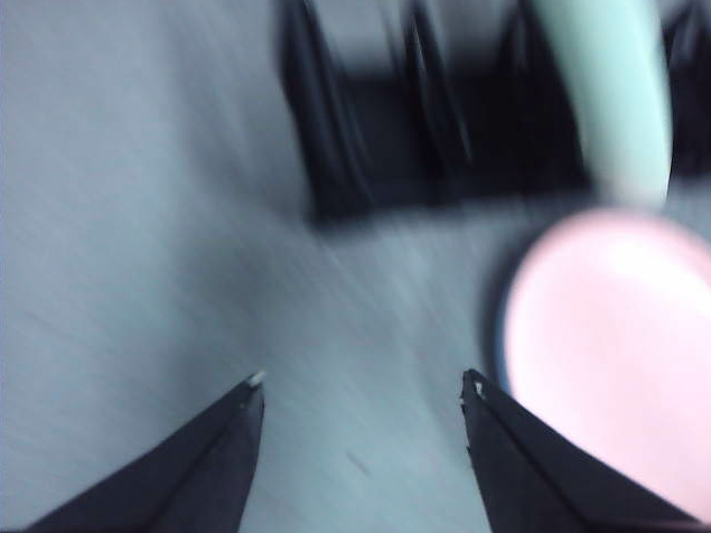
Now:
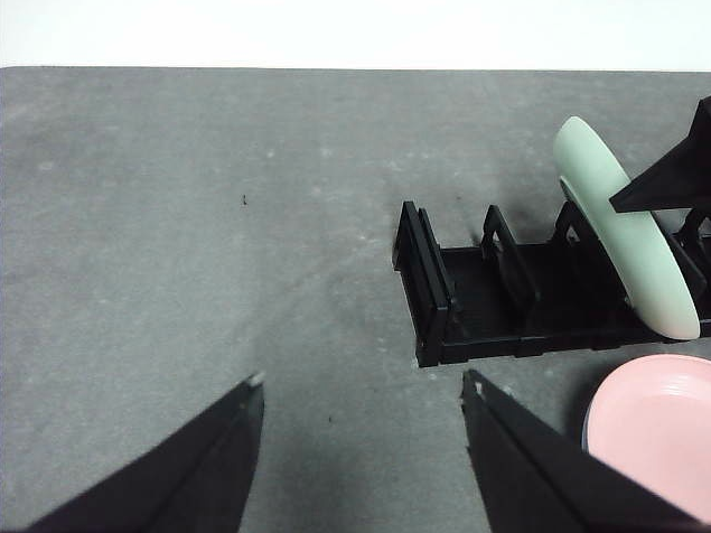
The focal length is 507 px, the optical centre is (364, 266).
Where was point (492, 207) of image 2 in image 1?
[418, 12]
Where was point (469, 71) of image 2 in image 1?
out of view
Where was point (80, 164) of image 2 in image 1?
out of view
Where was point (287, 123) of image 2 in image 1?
out of view
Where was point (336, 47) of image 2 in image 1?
out of view
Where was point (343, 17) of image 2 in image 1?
out of view
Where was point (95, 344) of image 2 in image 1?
out of view
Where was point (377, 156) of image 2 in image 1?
out of view
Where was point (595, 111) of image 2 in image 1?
out of view
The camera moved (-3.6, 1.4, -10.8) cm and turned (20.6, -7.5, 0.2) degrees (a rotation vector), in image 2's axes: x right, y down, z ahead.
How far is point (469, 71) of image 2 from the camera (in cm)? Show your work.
Match in image 1: out of view, so can't triangulate
Depth ≈ 76.2 cm
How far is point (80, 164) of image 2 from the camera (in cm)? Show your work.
Match in image 1: out of view, so can't triangulate
Depth ≈ 55.2 cm
